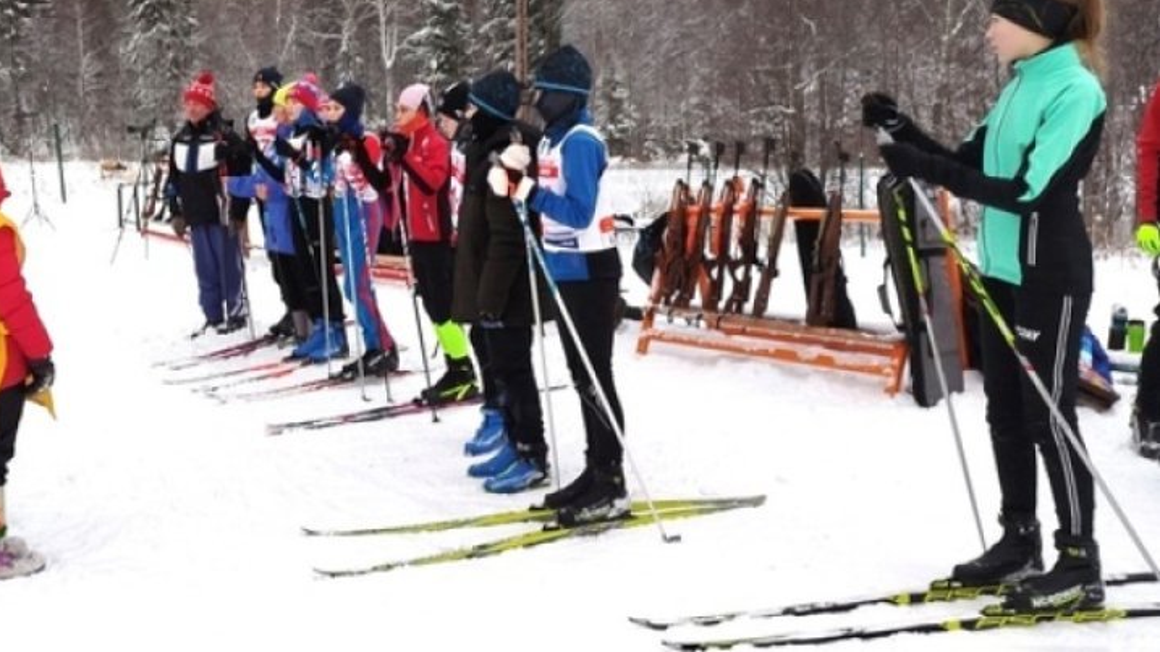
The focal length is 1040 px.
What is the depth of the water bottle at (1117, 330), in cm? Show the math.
Endpoints: (1121, 305), (1115, 350)
Actual size: about 29.4 cm
Size in pixels = sqrt((1121 - 1115)^2 + (350 - 305)^2) = 45 px
Distance from the camera = focal length * actual size / size in pixels = 1040 * 29.4 / 45 = 679.5 cm
